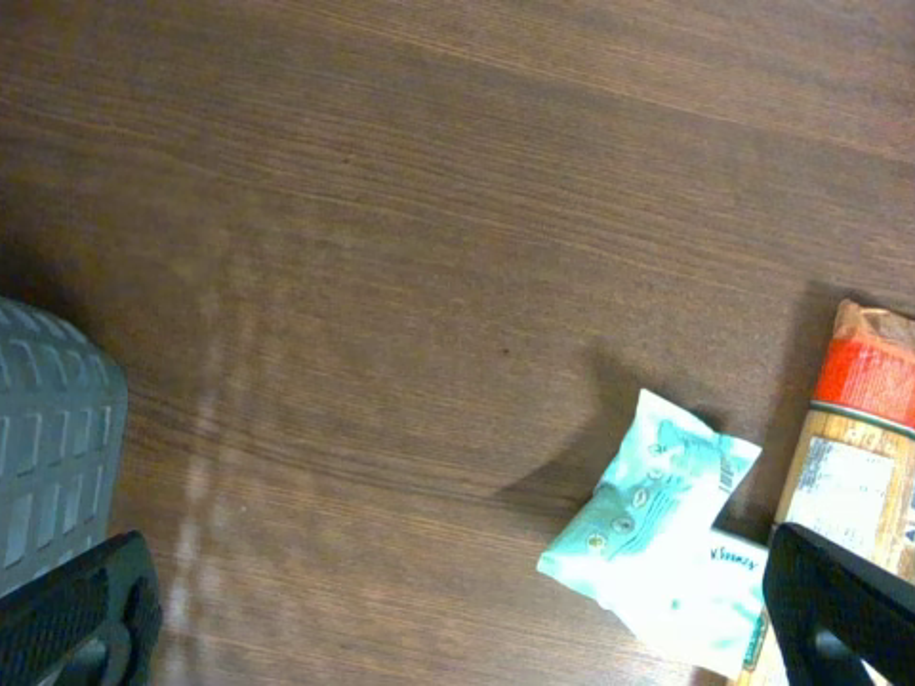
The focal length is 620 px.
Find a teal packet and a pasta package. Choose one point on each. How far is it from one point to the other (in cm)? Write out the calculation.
Teal packet: pixel (630, 553), depth ≈ 33.6 cm
Pasta package: pixel (902, 364), depth ≈ 35.5 cm
Difference in the image plane ≈ 19.3 cm
Depth difference = 35.5 - 33.6 = 1.9 cm
Straight-line distance = √(difference in the image plane² + depth difference²) = √(19.3² + 1.9²) = 19.4 cm
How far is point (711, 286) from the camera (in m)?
0.389
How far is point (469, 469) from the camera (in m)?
0.374
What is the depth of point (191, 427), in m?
0.366
